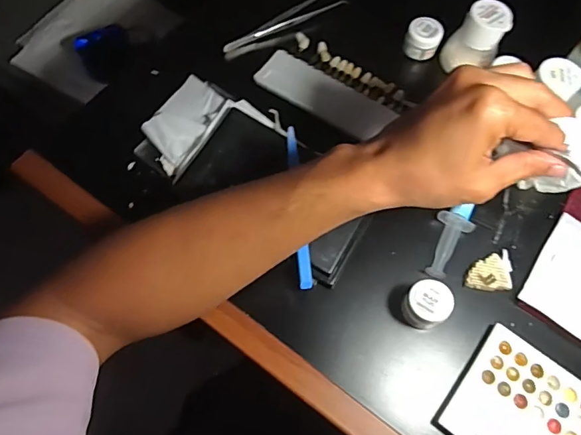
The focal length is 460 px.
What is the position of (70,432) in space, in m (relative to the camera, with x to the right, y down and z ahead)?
(-0.127, 0.124, 0.261)

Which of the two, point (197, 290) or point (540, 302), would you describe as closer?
point (197, 290)

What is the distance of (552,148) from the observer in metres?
0.305

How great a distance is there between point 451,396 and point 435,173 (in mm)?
171

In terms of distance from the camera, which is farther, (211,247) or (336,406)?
(336,406)

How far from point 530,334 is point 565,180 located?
4.84 inches

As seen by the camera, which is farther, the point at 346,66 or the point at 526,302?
the point at 346,66

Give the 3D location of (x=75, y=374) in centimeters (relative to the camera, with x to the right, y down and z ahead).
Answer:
(-12.5, 9.2, 26.5)

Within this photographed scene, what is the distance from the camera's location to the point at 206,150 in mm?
400

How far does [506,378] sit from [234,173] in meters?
0.264

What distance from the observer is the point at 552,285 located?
37.9cm

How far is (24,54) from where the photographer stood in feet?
2.194

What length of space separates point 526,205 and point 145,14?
600 millimetres

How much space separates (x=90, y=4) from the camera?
2.357 ft

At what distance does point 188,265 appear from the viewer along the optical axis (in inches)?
12.05

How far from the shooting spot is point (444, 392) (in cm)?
34.7

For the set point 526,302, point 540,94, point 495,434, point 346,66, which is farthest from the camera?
point 346,66

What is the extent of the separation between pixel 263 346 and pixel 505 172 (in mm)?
212

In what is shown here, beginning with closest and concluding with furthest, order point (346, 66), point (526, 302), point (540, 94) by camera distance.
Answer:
1. point (540, 94)
2. point (526, 302)
3. point (346, 66)

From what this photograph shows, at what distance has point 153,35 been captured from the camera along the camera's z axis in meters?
0.698

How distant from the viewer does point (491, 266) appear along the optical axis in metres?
0.379

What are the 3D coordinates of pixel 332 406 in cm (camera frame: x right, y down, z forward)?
(3.1, 14.0, 33.8)
